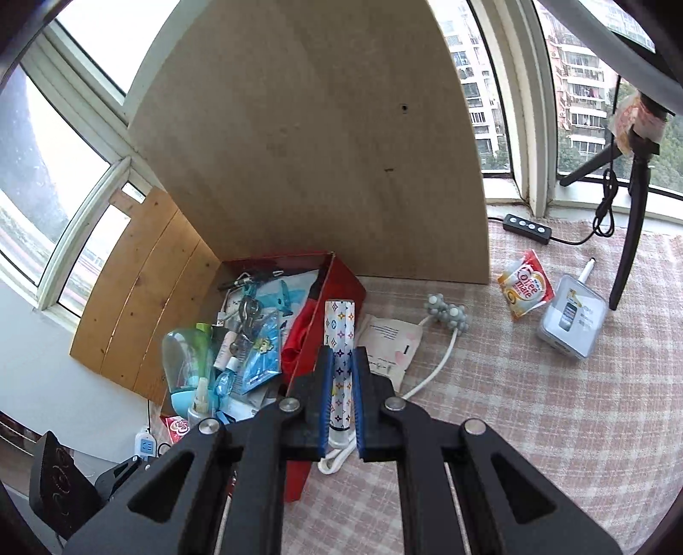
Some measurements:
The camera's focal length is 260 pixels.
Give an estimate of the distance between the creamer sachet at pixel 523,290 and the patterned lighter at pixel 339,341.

About 22.4 cm apart.

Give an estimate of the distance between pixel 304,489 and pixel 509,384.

About 26.4 cm apart.

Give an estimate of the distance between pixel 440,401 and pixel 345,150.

About 26.7 cm apart.

